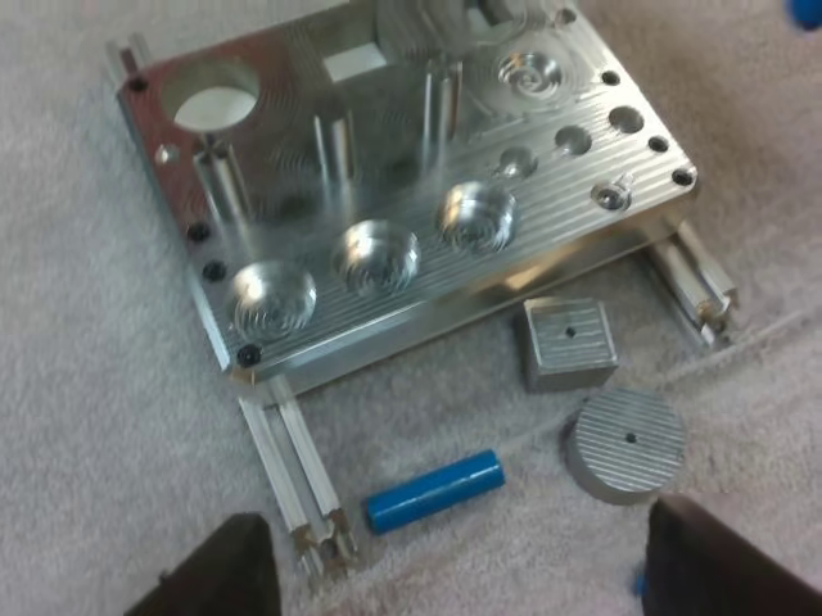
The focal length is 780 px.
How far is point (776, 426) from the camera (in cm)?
39.2
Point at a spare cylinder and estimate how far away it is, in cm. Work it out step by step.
Position in the image: (434, 489)
Edge pixels: (366, 518), (500, 465)
Apparent span = √((500 - 366)² + (518 - 465)²) = 144 px
True span ≈ 6.6 cm
Depth = focal length × true span / apparent span = 780 × 6.6 / 144 = 35.8 cm
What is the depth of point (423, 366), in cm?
40.1
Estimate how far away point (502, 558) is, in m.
0.361
